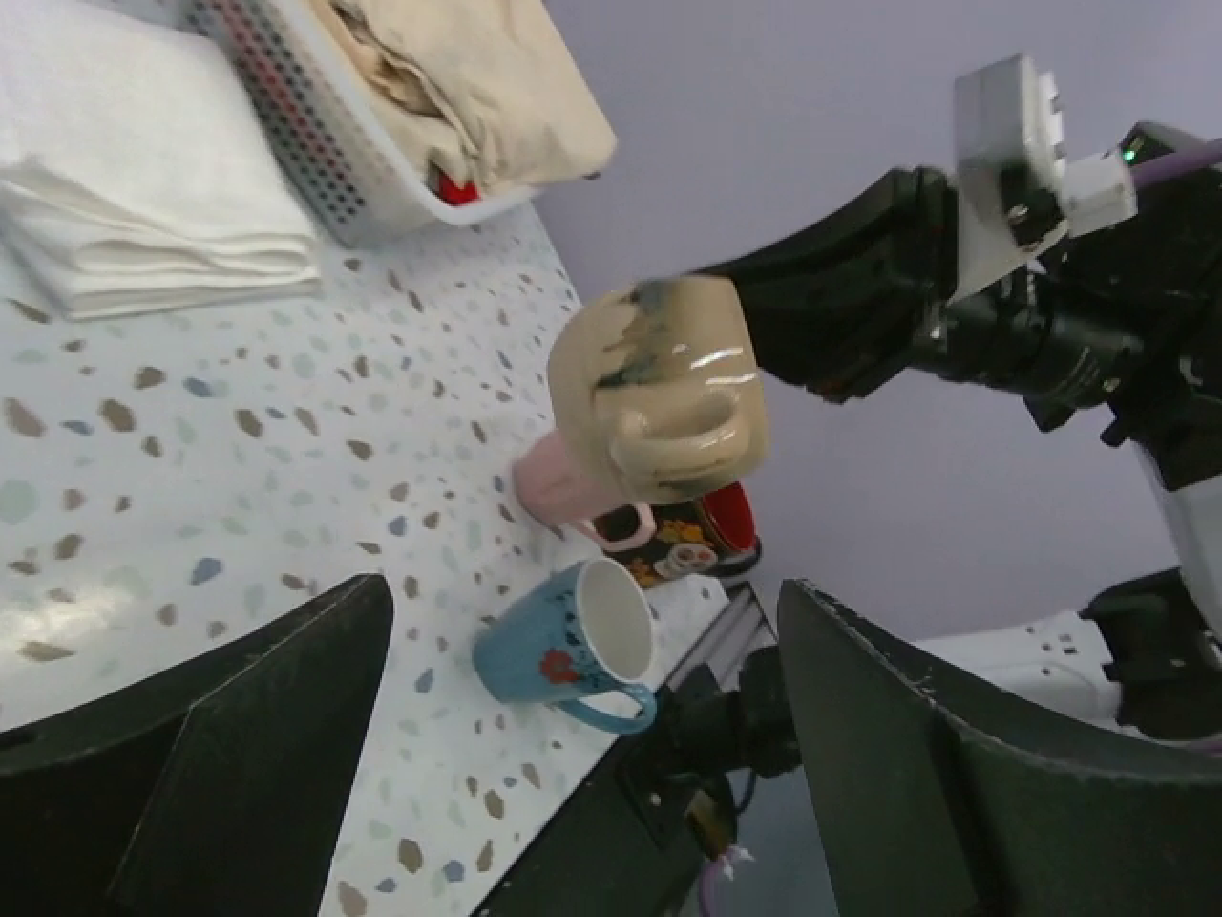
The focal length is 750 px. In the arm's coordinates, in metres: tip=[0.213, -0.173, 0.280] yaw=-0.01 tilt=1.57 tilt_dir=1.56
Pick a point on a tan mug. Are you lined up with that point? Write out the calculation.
Tan mug: pixel (655, 383)
Going straight down, the gripper lands at: (17, 838)
Error right in the picture: about 0.072 m
Error up in the picture: about 0.142 m
Picture right, in the arm's axes = (cos(yaw), sin(yaw)) = (cos(-0.01), sin(-0.01)) = (1.000, -0.010)
Picture up, in the arm's axes = (-sin(yaw), cos(yaw)) = (0.010, 1.000)
Move = error right * picture right + error up * picture up = 0.072 * (1.000, -0.010) + 0.142 * (0.010, 1.000) = (0.073, 0.141) m
New position = tip + move = (0.213, -0.173) + (0.073, 0.141) = (0.286, -0.032) m
Length of the move = sqrt(0.073^2 + 0.141^2) = 0.159 m
Lined up (within 0.02 m)? 0.159 >= 0.02, so no
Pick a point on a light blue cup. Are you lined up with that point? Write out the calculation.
Light blue cup: pixel (575, 639)
Going straight down, the gripper lands at: (17, 838)
Error right in the picture: about 0.202 m
Error up in the picture: about 0.137 m
Picture right, in the arm's axes = (cos(yaw), sin(yaw)) = (cos(-0.01), sin(-0.01)) = (1.000, -0.010)
Picture up, in the arm's axes = (-sin(yaw), cos(yaw)) = (0.010, 1.000)
Move = error right * picture right + error up * picture up = 0.202 * (1.000, -0.010) + 0.137 * (0.010, 1.000) = (0.203, 0.135) m
New position = tip + move = (0.213, -0.173) + (0.203, 0.135) = (0.416, -0.038) m
Length of the move = sqrt(0.203^2 + 0.135^2) = 0.244 m
Lined up (within 0.02 m)? 0.244 >= 0.02, so no
